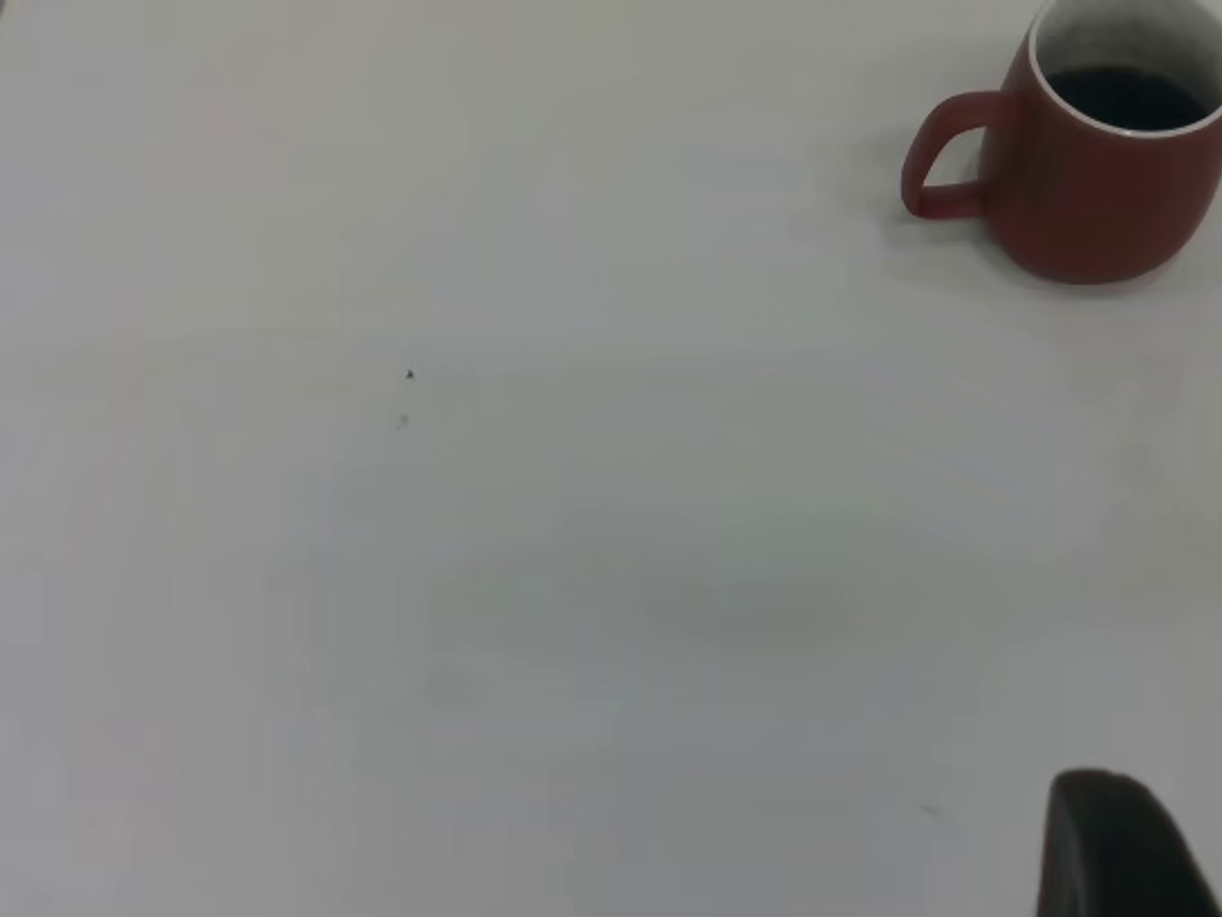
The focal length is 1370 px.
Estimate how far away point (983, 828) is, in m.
0.472
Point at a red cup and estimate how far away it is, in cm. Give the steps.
Position in the image: (1088, 200)
Endpoints: (1004, 83), (1216, 187)
Size in pixels = √((1216 − 1004)² + (187 − 83)²) = 236 px
Actual size ≈ 9.0 cm
Distance from the camera = focal length × actual size ÷ size in pixels = 1370 × 9.0 ÷ 236 = 52.2 cm
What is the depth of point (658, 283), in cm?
57.3
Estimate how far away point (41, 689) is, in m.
0.496
